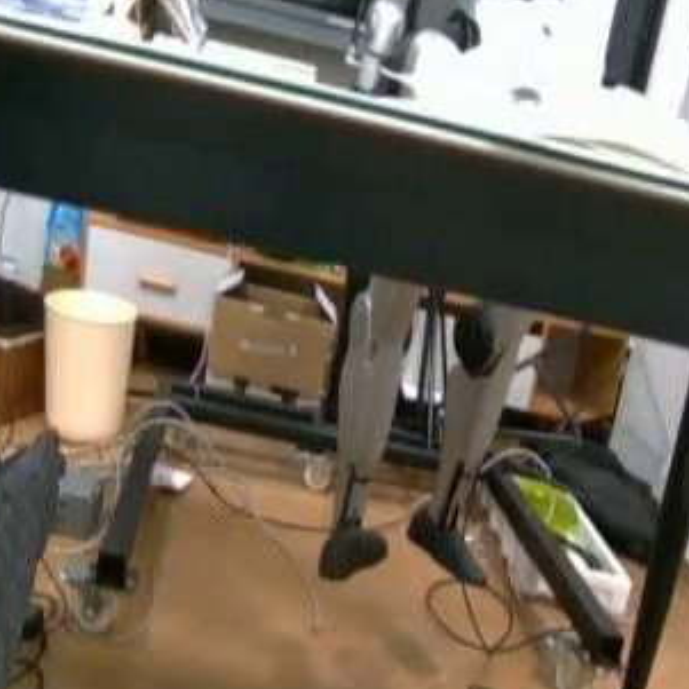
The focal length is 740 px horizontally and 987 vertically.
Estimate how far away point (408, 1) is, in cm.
112.9
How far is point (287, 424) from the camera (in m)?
2.06
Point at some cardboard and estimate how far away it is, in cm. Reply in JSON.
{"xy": [271, 335], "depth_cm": 216.0}
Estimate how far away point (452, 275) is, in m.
0.28
